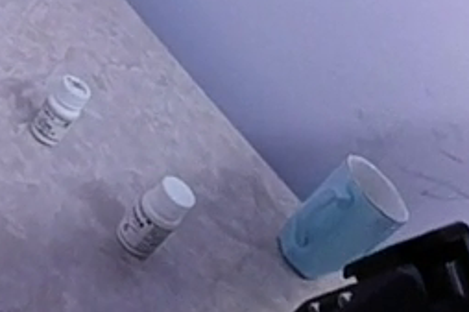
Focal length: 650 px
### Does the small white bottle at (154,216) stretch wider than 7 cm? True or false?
false

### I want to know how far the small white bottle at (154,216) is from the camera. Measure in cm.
roughly 45.2 cm

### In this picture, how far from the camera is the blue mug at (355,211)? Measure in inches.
roughly 23.1 in

